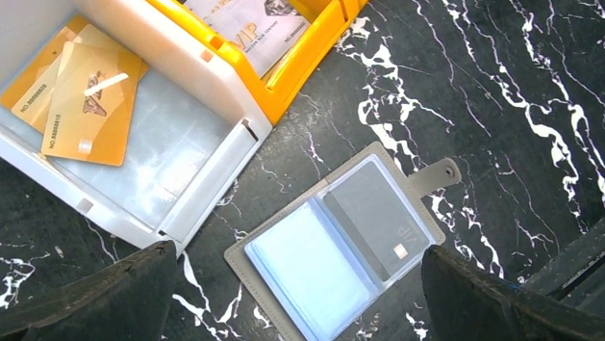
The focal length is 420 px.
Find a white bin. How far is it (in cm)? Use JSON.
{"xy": [199, 125], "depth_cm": 31.5}
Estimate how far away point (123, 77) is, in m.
0.303
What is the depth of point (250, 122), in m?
0.283
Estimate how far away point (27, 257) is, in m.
0.285
